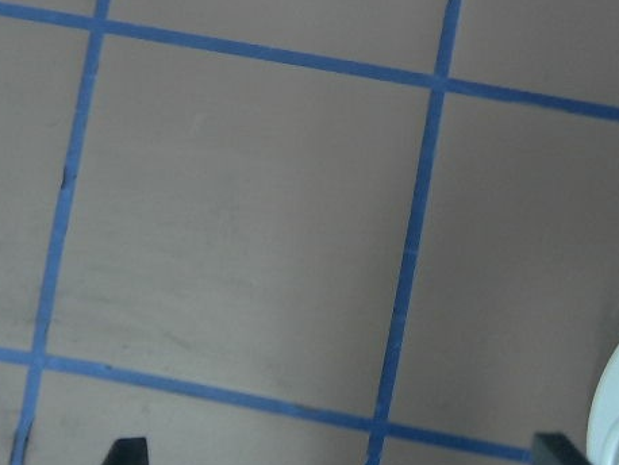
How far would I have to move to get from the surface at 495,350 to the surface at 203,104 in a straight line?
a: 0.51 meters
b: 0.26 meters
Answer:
b
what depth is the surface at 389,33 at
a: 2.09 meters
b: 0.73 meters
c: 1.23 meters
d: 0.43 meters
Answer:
d
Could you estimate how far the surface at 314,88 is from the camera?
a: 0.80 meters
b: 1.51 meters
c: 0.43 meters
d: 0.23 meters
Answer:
c
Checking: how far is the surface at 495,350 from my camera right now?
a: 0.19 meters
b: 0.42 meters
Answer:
b
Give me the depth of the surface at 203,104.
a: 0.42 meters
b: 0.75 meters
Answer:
a
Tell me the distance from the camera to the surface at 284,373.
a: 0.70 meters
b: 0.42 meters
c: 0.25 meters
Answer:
b
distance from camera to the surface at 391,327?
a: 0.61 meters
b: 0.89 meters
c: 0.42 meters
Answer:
c
